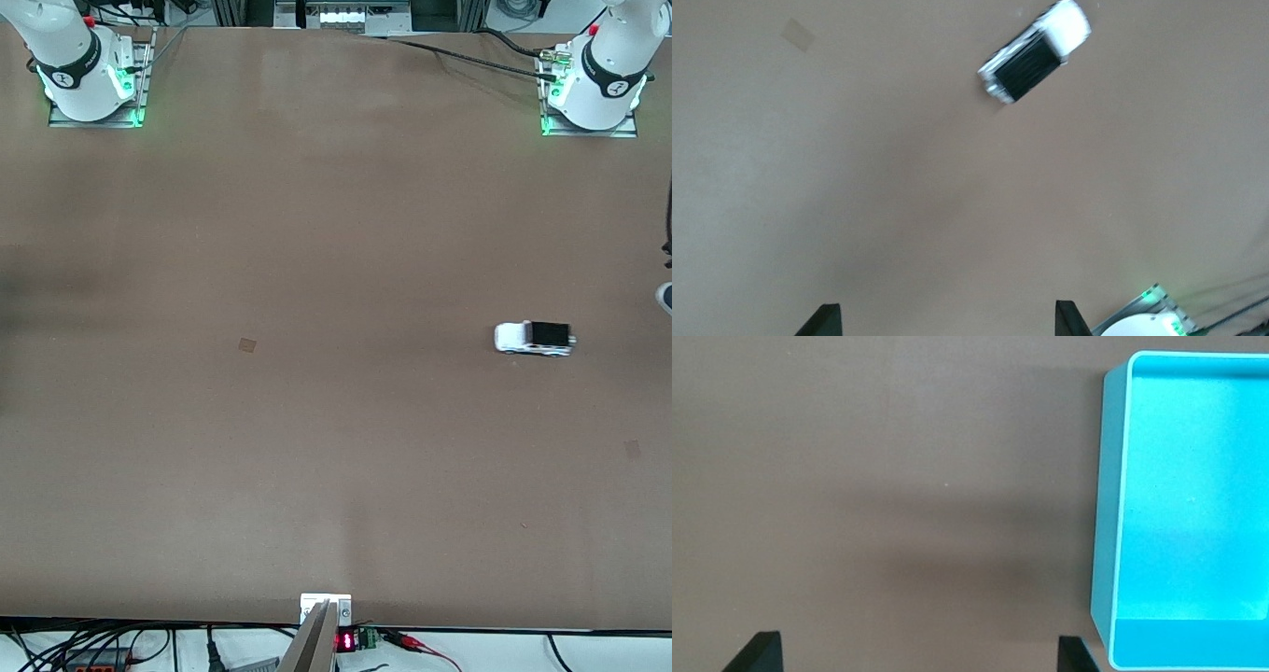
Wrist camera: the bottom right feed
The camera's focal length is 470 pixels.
> Please report the distance between the fingertips and the empty bin at column 1104, row 511. Use inches. Return JSON.
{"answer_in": 15.6}
